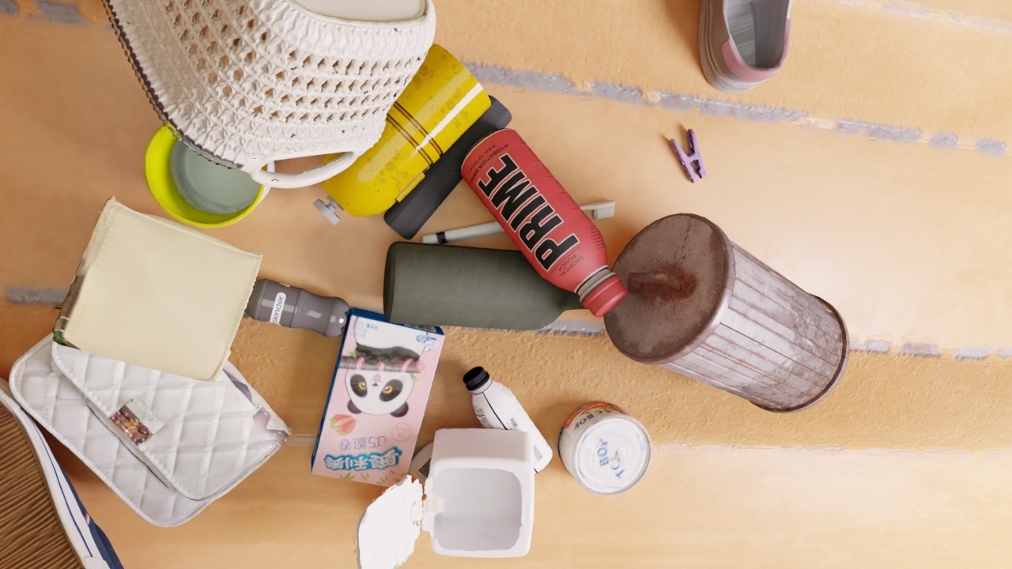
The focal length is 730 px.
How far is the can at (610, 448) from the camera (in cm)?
72.0
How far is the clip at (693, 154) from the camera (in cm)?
69.8
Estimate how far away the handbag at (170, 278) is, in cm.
53.9
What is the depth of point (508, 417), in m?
0.670
